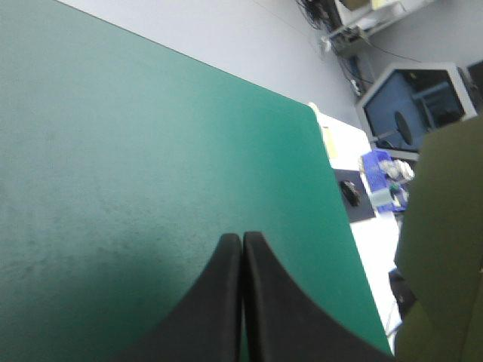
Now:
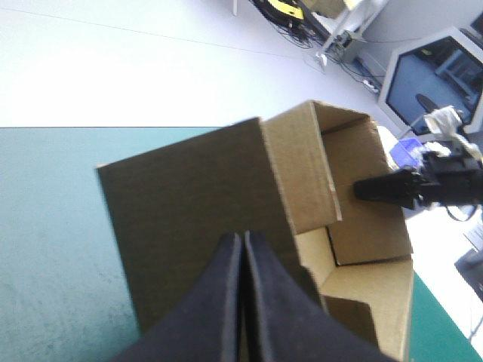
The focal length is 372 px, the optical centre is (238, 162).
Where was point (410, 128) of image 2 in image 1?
[376, 139]
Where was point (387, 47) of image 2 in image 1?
[387, 57]
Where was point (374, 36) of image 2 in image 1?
[379, 43]
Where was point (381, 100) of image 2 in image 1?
[360, 104]
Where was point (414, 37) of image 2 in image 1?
[414, 58]
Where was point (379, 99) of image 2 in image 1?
[358, 102]
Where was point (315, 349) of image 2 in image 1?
on the gripper
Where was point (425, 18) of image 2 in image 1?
[430, 44]
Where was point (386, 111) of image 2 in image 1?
[360, 116]
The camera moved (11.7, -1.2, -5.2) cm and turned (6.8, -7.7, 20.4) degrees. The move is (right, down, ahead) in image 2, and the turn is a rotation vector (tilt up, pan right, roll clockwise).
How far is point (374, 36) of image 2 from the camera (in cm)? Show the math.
In image 1: (379, 43)
Lens distortion: small
Without the rotation = (379, 43) rotated by (-6.8, 7.7, -20.4) degrees = (387, 34)
Shift in x = 387 − 374 = 13 px
Pixels from centre = 387 − 238 = 149 px
Depth = (focal length × move right − pixels from centre × move ahead) ÷ shift = (372 × 11.7 − 149 × (-5.2)) ÷ 13 = (4352.4 − (-774.8)) ÷ 13 = 5127.2 ÷ 13 = 394.4 cm
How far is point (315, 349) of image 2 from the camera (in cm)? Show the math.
In image 1: it moves with the camera, so can't triangulate
Depth ≈ 6.0 cm
